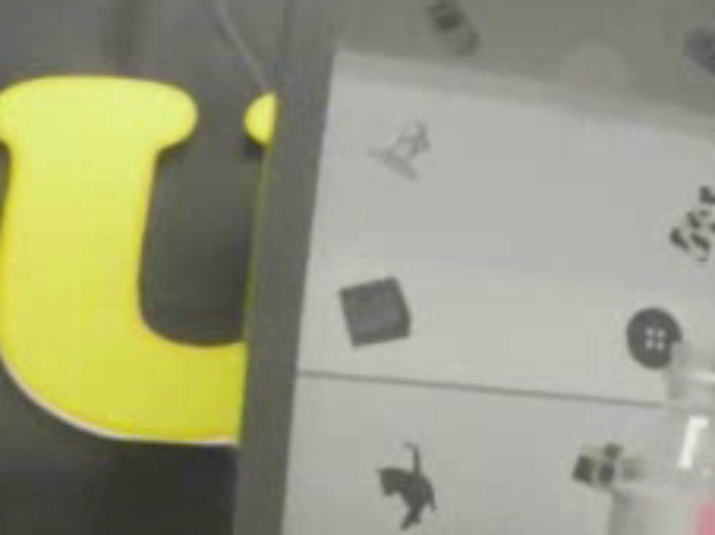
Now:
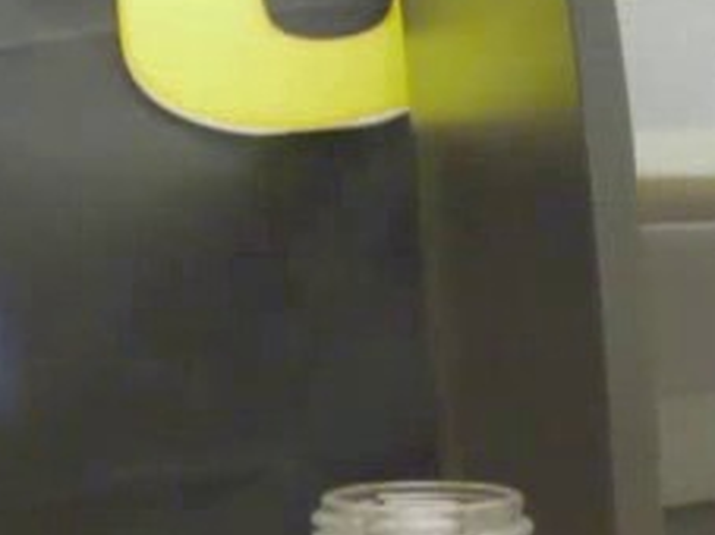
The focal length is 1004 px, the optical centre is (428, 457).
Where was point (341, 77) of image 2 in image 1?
[194, 389]
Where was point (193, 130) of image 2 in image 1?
[49, 418]
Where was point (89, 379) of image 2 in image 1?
out of view
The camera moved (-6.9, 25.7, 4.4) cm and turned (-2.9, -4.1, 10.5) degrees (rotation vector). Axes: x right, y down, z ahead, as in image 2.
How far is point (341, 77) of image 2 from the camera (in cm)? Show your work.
Match in image 1: (194, 389)
Lens distortion: too large to triangulate
Estimated depth ≈ 71.5 cm
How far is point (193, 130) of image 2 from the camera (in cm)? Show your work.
Match in image 1: (49, 418)
Lens distortion: too large to triangulate
Estimated depth ≈ 71.3 cm
